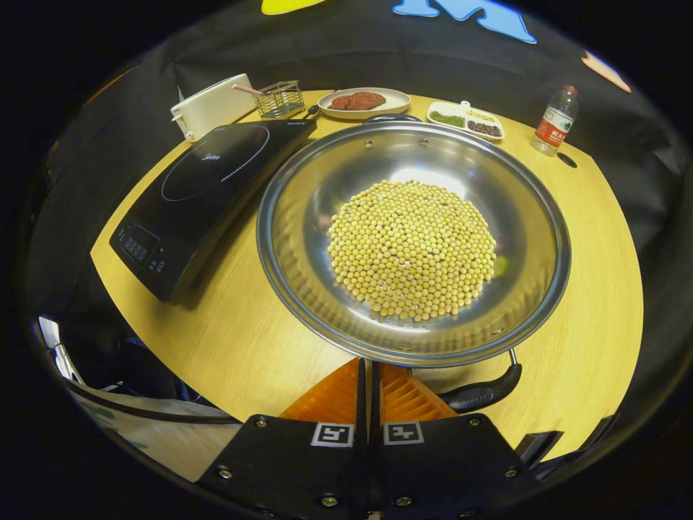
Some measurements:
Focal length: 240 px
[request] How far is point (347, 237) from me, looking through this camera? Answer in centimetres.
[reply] approximately 21.5 centimetres
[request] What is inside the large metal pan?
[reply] Many small, round, yellowish beans
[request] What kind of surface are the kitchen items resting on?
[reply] A light wooden tabletop
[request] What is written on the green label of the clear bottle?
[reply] The label on the clear bottle is mostly red and white, not green.
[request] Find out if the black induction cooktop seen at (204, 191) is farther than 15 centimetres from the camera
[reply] yes
